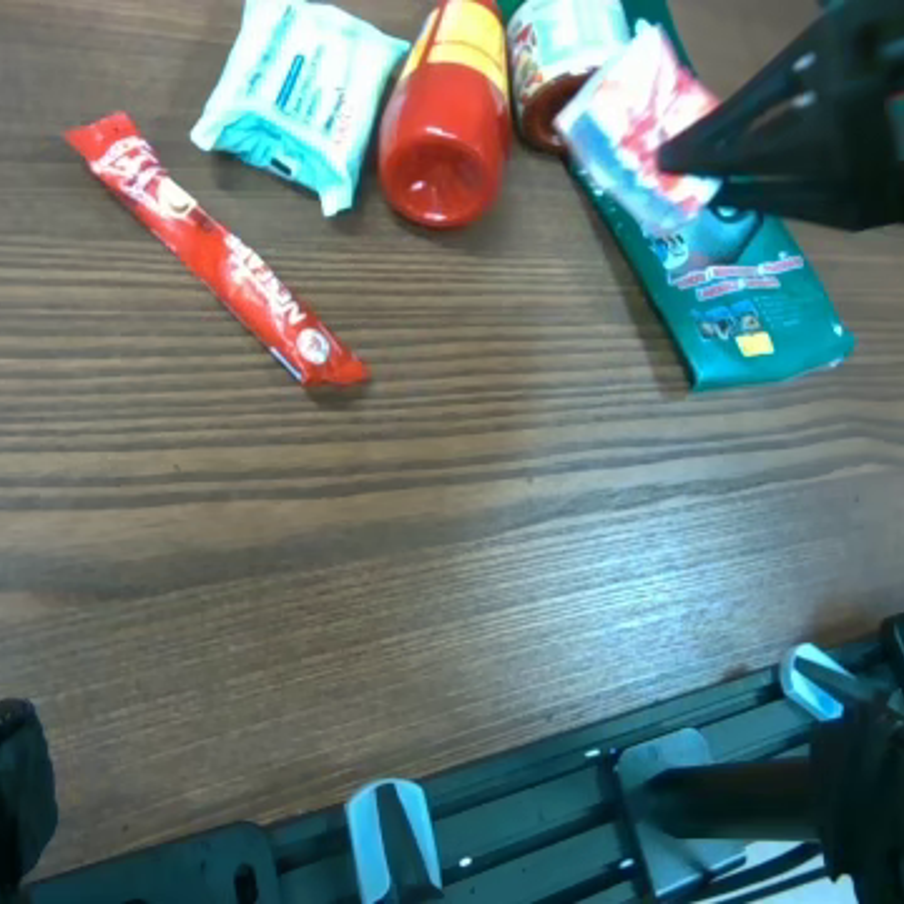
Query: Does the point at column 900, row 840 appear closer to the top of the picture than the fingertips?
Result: No.
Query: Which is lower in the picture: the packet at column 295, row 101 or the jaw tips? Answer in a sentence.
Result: In the picture, the jaw tips appear lower than the packet at column 295, row 101.
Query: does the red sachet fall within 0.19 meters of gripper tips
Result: No
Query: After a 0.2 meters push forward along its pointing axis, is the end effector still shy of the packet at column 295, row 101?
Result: Yes
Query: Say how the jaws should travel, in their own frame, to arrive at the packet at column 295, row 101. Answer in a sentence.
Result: The fingertips will meet the packet at column 295, row 101 after a gripper-frame move of 0.065 meters left, 0.054 meters up and 0.315 meters forward.
